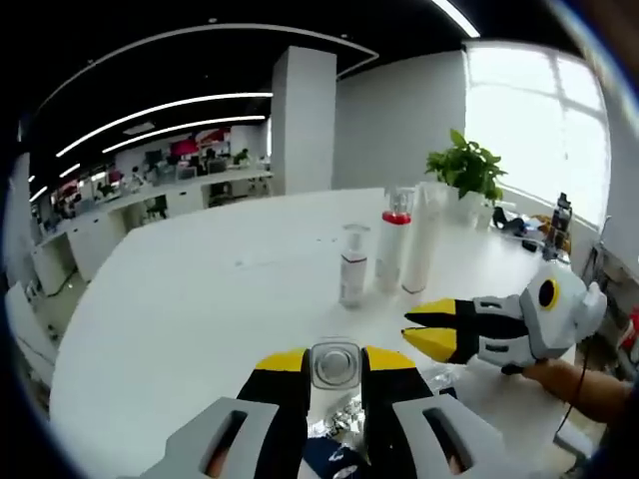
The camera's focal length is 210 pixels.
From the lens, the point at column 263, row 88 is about 3.1 meters away.
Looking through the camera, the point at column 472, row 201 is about 0.7 meters away.
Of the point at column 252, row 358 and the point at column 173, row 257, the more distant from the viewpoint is the point at column 173, row 257.
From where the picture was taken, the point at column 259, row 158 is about 4.6 meters away.
